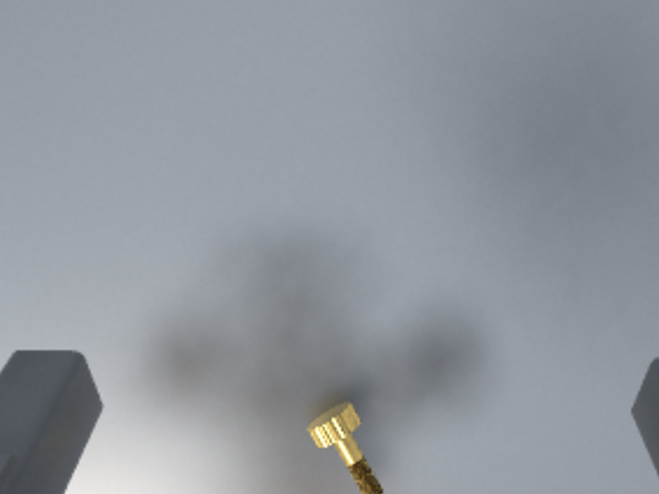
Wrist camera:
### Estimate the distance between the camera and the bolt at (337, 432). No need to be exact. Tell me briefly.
Close to 17 cm.

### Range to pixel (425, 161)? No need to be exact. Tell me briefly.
19 cm, roughly.

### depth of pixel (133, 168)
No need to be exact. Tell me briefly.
Depth: 18 cm.

